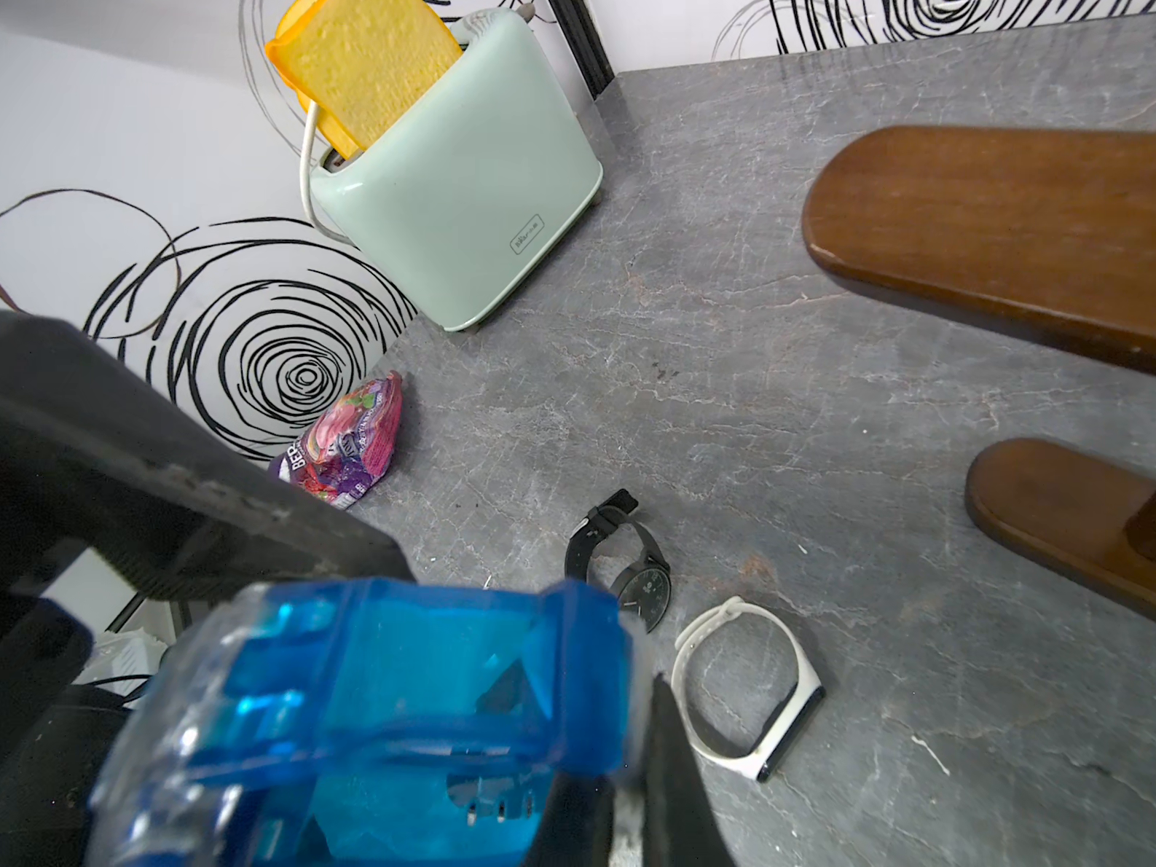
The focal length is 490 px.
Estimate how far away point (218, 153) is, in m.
0.459
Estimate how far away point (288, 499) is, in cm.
9.2
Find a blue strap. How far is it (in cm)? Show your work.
Pixel: (407, 673)
Opposite edges: (129, 723), (634, 723)
Apparent size = 634 − 129 = 505 px
True size ≈ 6.4 cm
Distance = focal length × true size / apparent size = 490 × 6.4 / 505 = 6.2 cm
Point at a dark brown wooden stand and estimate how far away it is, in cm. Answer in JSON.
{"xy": [1076, 218], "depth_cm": 11.4}
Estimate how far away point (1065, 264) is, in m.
0.114
